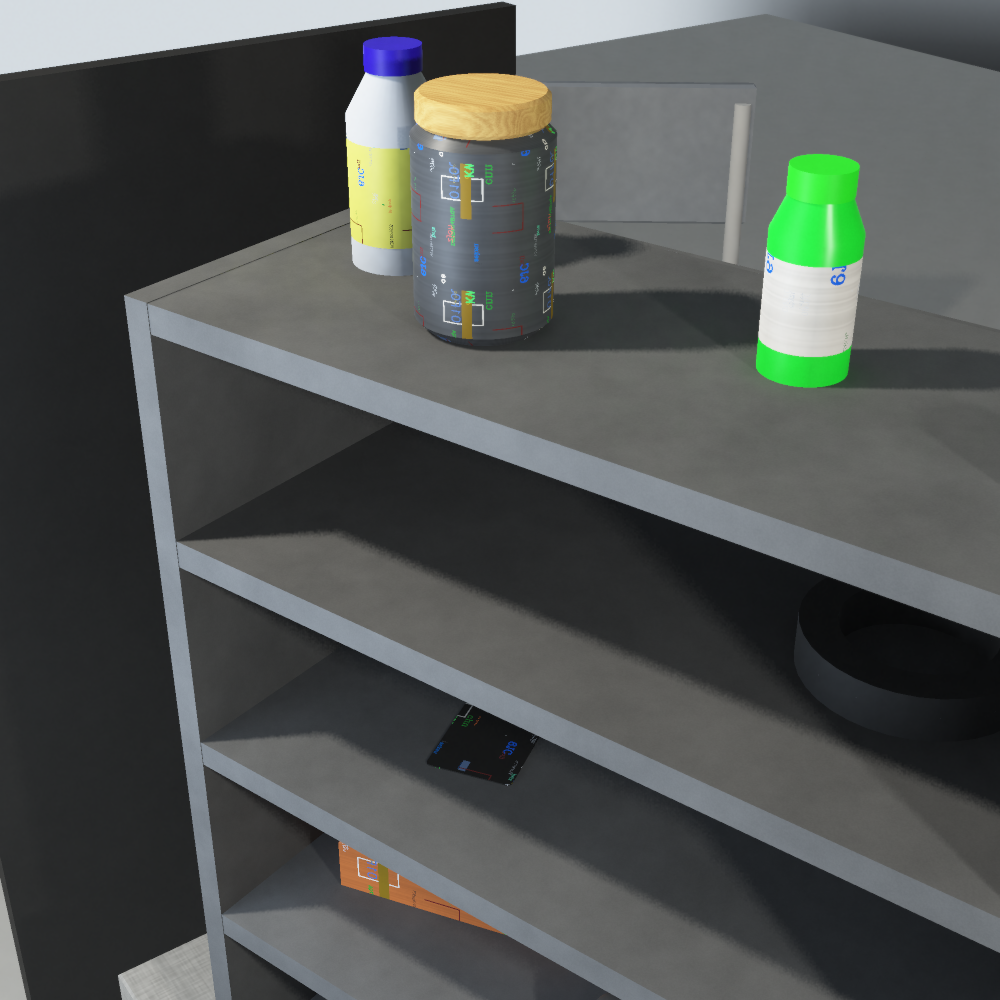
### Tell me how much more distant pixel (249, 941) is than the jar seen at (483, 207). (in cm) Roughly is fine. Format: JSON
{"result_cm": 29}

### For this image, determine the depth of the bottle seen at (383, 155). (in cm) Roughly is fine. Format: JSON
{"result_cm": 76}

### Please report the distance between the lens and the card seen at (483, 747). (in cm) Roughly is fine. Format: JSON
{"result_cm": 90}

